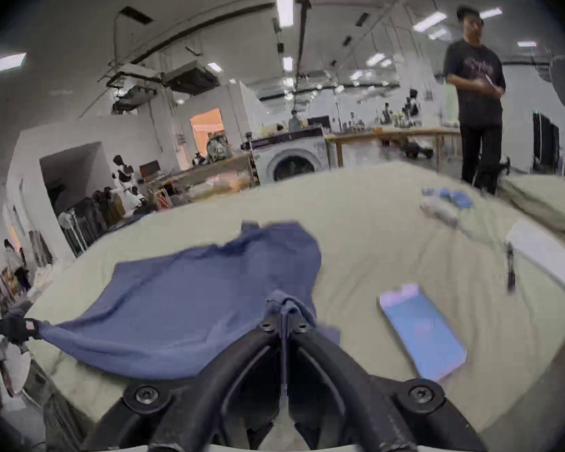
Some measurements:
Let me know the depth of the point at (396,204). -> Approximately 52.0 cm
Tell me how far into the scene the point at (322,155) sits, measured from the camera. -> Approximately 150.8 cm
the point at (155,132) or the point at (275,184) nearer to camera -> The point at (275,184)
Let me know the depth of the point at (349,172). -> Approximately 96.0 cm
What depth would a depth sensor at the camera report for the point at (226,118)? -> Approximately 567.5 cm
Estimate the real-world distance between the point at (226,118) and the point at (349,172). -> Approximately 614.3 cm
